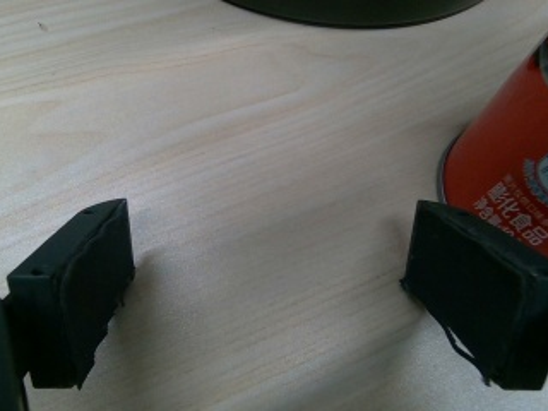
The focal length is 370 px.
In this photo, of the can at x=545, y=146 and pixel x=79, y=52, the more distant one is pixel x=79, y=52.
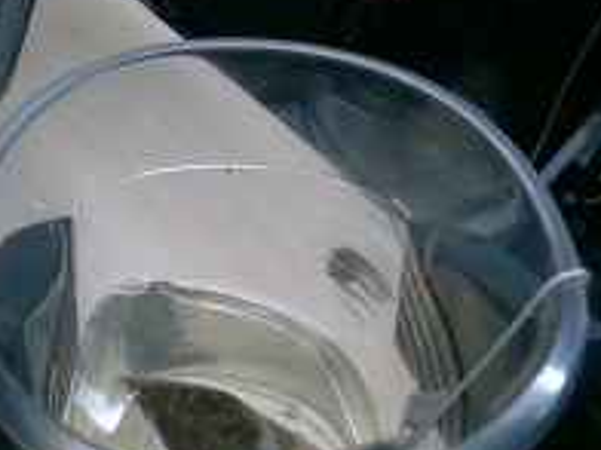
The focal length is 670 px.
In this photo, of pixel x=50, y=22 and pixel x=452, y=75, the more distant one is pixel x=452, y=75.
